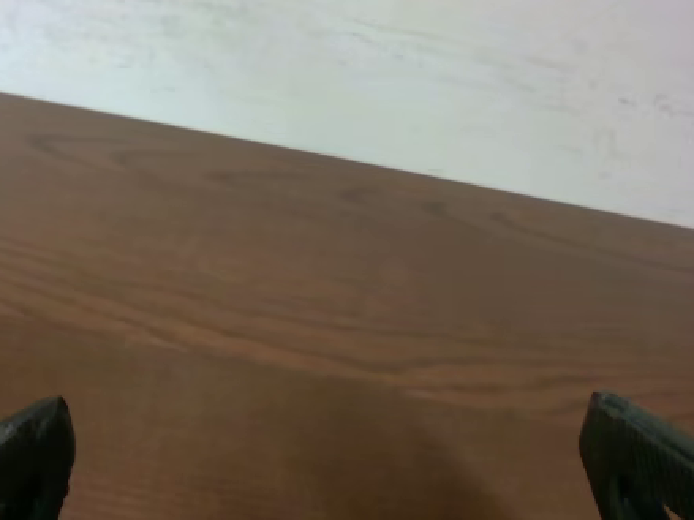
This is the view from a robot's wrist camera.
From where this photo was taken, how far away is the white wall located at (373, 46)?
54.5 cm
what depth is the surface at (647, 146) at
58.6 cm
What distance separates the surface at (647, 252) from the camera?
56.7 cm
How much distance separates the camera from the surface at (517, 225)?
56.3 cm
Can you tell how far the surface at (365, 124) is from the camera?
59.3 cm
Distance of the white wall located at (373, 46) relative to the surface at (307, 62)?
7.4 cm
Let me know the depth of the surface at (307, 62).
55.9 cm
